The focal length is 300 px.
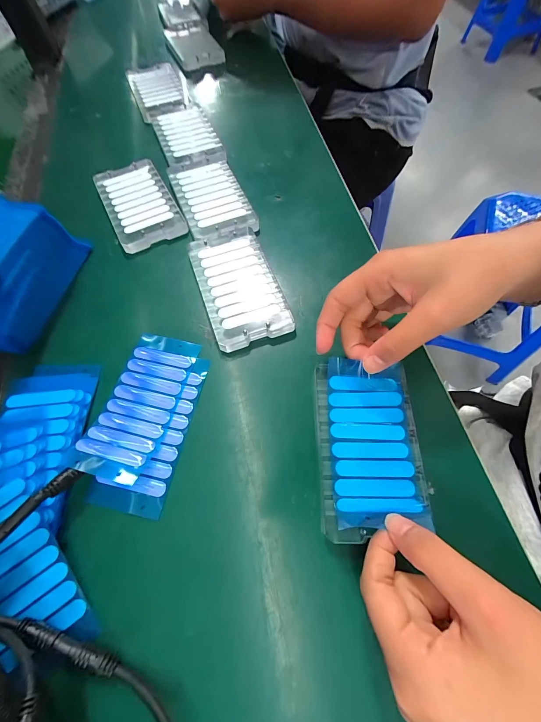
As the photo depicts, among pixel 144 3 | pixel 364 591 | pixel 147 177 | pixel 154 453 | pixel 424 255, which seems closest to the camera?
pixel 364 591

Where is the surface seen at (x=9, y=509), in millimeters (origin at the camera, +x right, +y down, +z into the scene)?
(-166, 95, 191)

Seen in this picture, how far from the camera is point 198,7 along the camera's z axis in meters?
0.505

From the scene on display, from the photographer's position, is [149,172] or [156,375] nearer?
[156,375]

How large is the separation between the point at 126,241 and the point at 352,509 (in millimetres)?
310

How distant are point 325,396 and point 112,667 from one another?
0.662ft

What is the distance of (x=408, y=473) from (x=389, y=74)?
0.675 m

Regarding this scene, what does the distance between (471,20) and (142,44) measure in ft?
5.958

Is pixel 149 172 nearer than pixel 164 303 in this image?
No

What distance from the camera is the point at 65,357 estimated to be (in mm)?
256

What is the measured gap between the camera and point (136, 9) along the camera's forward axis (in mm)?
1046

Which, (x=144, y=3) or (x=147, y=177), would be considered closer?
(x=147, y=177)

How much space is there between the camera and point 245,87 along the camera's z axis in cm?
42.6

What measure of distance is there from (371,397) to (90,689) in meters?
0.242

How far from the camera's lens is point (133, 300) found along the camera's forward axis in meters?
0.286

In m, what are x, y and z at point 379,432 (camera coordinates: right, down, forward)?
(0.078, 0.051, 0.213)

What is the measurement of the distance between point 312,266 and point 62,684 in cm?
33.9

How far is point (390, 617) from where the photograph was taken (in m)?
0.140

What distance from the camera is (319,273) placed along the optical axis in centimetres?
28.8

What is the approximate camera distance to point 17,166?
370 mm

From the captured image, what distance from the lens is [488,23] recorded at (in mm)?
1617

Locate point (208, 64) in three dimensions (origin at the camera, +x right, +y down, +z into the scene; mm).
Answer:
(-95, -456, 462)

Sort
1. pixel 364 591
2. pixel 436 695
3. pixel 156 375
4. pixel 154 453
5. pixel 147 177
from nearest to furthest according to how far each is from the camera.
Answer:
pixel 436 695 → pixel 364 591 → pixel 154 453 → pixel 156 375 → pixel 147 177
